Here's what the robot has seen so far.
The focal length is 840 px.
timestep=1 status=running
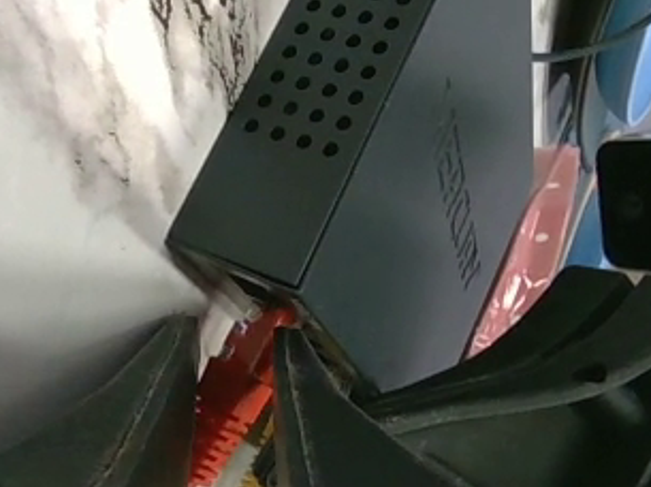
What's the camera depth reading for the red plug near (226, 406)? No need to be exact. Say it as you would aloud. One hundred forty-nine millimetres.
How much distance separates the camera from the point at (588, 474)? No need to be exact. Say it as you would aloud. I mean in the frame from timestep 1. Two hundred six millimetres.
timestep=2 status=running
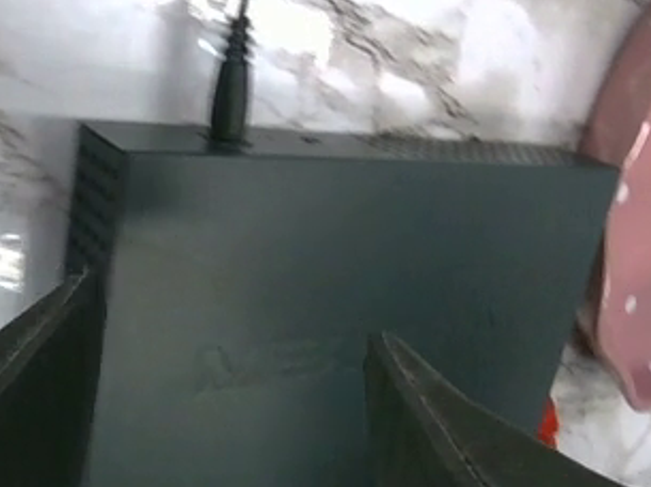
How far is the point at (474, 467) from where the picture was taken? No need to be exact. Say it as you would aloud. Eighty-six millimetres.
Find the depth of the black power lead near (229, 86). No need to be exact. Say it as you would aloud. One hundred seventy-nine millimetres.
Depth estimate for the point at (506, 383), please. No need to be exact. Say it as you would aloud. Two hundred fifty-one millimetres.
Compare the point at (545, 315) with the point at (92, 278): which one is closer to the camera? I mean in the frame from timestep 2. The point at (92, 278).
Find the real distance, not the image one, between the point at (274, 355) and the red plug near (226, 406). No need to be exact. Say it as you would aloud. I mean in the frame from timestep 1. Twenty-five millimetres.
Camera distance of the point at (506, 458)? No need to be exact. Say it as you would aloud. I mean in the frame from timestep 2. Eighty-nine millimetres.
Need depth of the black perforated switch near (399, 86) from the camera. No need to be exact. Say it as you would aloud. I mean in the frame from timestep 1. One hundred forty-three millimetres.
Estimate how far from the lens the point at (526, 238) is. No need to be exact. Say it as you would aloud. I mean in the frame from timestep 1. Four hundred thirty-six millimetres.
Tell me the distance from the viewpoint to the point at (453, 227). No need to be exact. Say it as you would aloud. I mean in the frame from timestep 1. Two hundred five millimetres.
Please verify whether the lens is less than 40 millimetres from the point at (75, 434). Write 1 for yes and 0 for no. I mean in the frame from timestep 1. 0
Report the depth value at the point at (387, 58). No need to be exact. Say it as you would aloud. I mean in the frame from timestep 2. Two hundred sixteen millimetres.
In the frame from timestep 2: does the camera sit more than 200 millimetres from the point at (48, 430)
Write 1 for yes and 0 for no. 0
